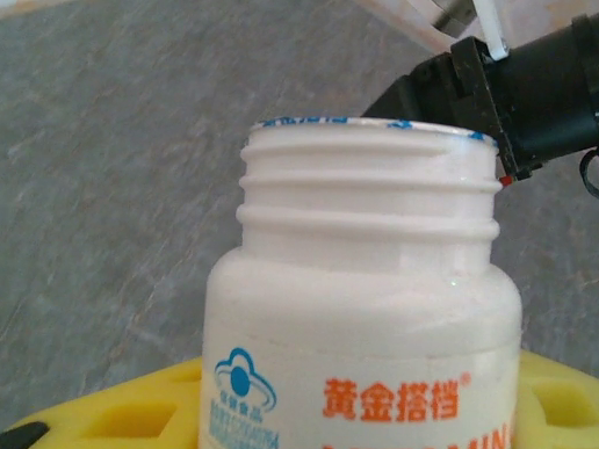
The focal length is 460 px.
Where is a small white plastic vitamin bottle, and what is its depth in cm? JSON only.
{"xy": [362, 331], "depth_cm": 4.9}
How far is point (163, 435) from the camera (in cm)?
6.1
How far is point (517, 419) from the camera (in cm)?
6.2
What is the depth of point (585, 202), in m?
0.504
